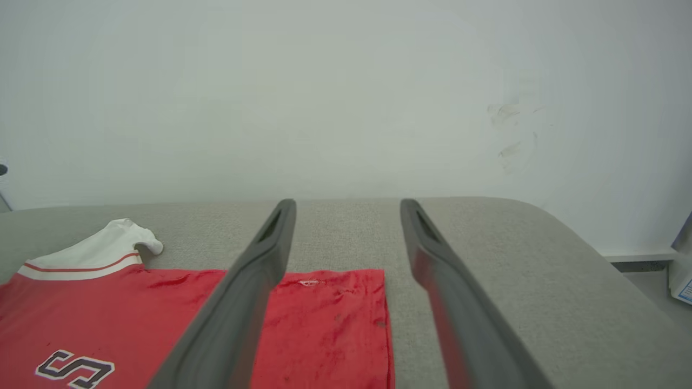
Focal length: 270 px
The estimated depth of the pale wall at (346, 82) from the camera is 53.7 centimetres.
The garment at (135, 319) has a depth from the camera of 24.4 centimetres.
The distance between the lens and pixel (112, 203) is 70.9 centimetres.
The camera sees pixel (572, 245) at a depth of 33.5 centimetres.
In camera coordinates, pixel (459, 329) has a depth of 6.1 centimetres.
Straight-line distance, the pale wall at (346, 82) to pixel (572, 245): 45.9 centimetres.
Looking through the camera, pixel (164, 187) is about 67.2 centimetres away.
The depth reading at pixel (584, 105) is 53.2 centimetres.
